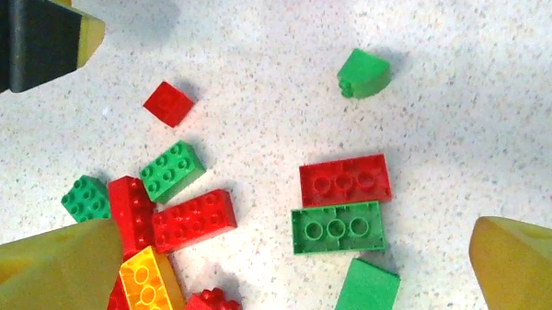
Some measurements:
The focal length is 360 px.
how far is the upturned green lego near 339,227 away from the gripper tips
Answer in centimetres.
18
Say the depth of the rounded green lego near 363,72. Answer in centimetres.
28
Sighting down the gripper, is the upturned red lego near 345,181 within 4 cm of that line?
no
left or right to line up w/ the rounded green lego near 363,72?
right
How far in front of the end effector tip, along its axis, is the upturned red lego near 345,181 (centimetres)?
14
